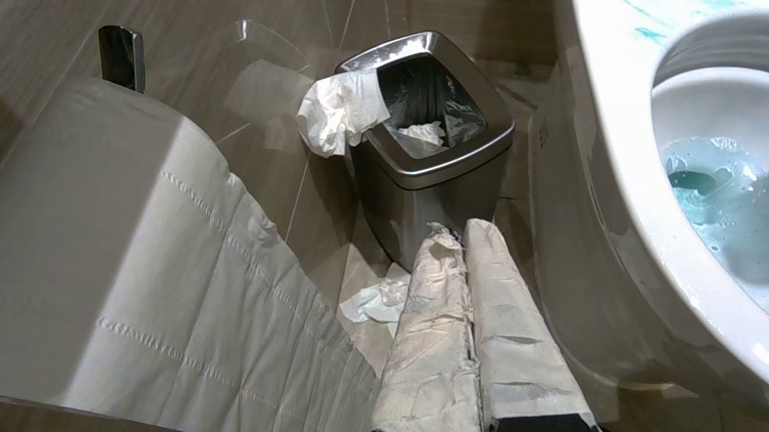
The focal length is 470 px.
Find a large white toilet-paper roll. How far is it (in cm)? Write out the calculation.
Pixel: (146, 316)
Edges: (144, 422), (204, 133)
Apparent size = sqrt((204 - 144)**2 + (422 - 133)**2) = 295 px
Real size ~ 10.5 cm
Depth = focal length * real size / apparent size = 470 * 10.5 / 295 = 16.7 cm
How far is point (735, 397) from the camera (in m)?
0.368
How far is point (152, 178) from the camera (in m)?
0.156
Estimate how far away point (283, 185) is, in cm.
52.0
